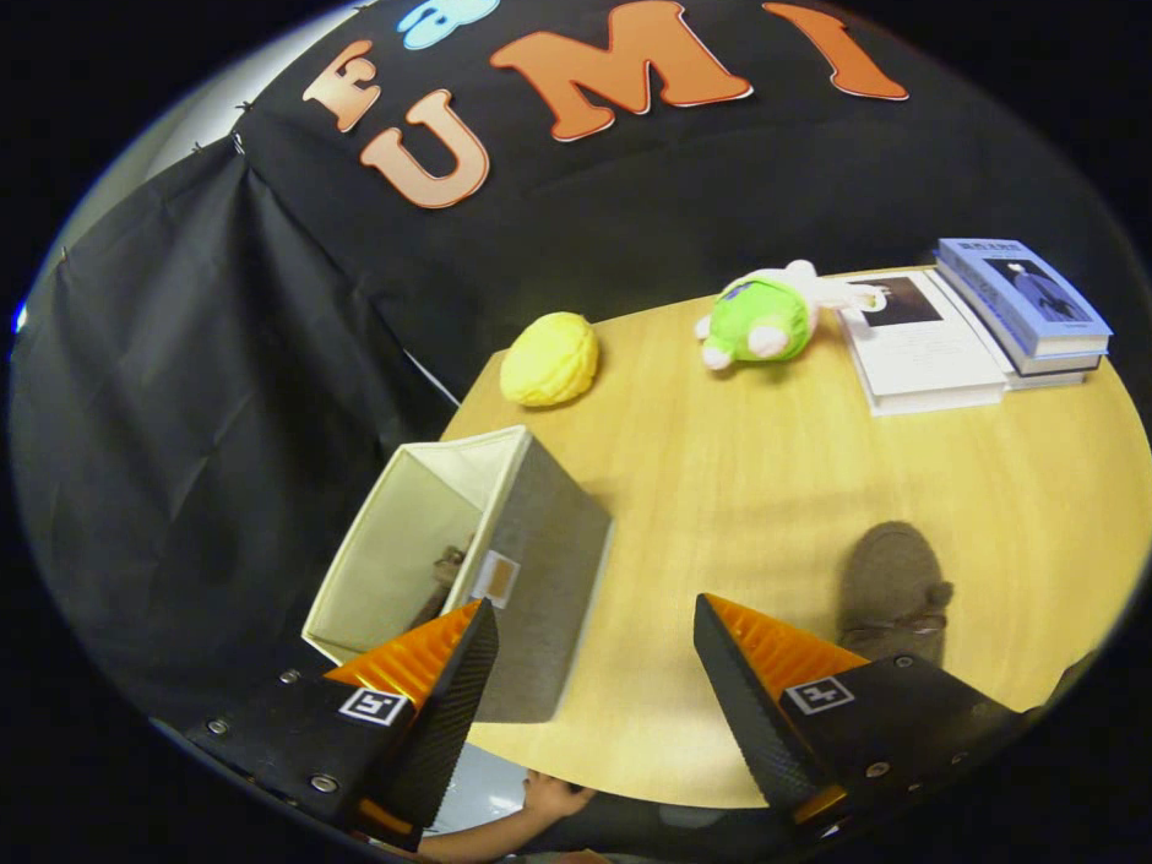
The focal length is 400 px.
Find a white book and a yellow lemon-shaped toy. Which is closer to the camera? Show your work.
White book: at (919, 353), depth ≈ 32.2 cm
Yellow lemon-shaped toy: at (549, 359), depth ≈ 57.4 cm
Depths: 32.2 < 57.4
Closer: white book
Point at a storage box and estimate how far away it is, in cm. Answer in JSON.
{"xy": [478, 488], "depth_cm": 40.3}
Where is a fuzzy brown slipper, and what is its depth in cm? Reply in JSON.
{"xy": [898, 592], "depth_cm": 19.5}
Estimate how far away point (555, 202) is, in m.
0.651
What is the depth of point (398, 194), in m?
0.681
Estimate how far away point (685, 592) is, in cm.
33.4
